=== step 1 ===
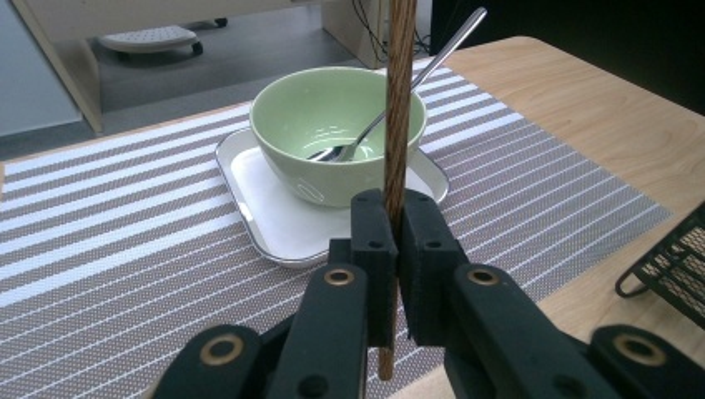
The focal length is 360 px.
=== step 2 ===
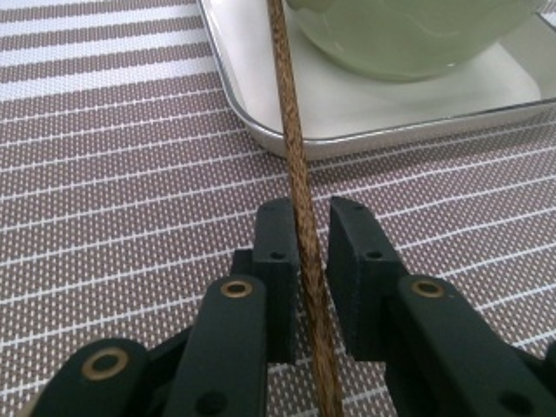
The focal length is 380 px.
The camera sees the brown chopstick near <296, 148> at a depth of 116 mm.
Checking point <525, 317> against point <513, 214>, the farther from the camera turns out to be point <513, 214>.
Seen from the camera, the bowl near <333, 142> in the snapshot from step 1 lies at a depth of 303 mm.
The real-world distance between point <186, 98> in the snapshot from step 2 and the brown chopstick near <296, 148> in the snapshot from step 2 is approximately 67 mm.
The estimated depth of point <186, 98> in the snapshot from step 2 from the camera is 158 mm.
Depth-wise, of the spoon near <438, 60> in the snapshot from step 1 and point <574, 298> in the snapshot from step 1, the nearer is point <574, 298> in the snapshot from step 1.
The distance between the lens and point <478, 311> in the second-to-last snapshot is 62 mm.
